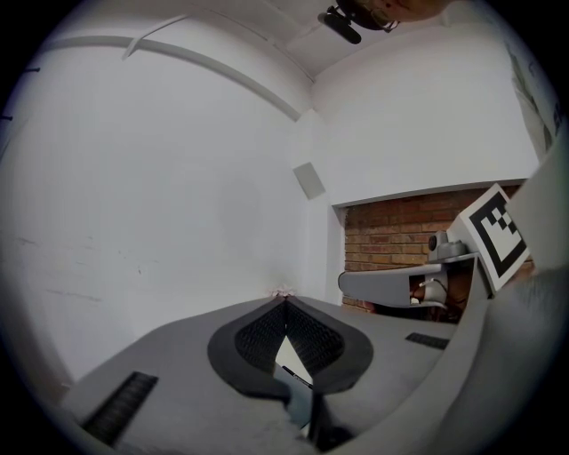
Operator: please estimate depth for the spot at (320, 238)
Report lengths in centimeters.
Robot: About 83.1cm.
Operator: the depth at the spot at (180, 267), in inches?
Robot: About 16.3in.
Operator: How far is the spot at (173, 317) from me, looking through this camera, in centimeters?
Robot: About 35.9cm.
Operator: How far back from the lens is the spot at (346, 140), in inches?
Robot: About 31.9in.
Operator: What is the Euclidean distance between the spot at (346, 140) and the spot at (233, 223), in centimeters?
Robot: About 92.7cm.
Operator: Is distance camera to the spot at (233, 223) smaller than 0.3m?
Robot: Nope.
